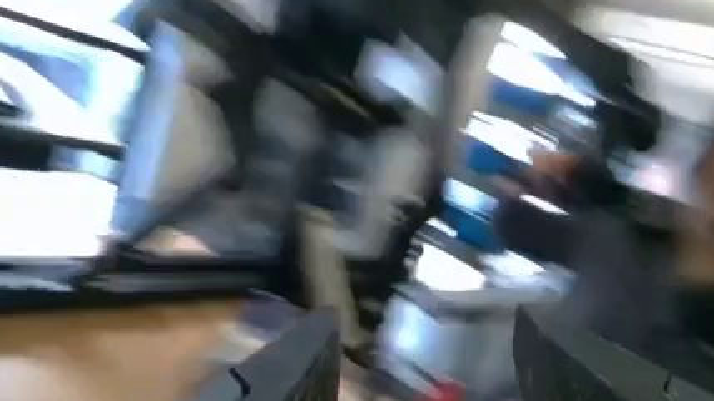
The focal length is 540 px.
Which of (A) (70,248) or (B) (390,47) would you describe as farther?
(A) (70,248)

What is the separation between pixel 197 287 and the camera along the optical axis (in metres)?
0.529

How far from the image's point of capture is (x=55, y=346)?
39.0 cm

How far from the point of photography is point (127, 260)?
45.5cm

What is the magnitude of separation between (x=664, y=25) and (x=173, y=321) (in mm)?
3581

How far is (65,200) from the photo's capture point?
67.6 centimetres

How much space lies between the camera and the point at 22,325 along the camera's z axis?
40.0cm

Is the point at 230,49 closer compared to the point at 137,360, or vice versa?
the point at 230,49

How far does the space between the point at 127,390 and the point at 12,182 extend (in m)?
0.418

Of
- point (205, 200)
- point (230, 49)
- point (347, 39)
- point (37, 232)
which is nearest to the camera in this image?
point (230, 49)

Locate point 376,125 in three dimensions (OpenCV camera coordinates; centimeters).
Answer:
(1.3, -4.8, 34.9)

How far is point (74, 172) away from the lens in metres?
0.711

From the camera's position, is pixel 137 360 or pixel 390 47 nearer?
pixel 390 47

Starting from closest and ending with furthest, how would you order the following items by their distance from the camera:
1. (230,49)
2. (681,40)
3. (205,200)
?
1. (230,49)
2. (205,200)
3. (681,40)

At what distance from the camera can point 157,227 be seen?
46.9 cm

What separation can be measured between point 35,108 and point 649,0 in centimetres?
355.5

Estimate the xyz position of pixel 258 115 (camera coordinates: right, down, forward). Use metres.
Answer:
(-0.055, -0.047, 0.308)

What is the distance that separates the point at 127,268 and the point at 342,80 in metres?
0.264

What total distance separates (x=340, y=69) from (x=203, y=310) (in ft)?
1.015

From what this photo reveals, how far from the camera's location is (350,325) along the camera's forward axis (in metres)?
0.555

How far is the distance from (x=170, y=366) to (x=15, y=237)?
24.0 cm

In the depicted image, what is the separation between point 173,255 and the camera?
1.815 ft

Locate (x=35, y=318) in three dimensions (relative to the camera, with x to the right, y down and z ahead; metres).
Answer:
(-0.250, 0.092, 0.414)
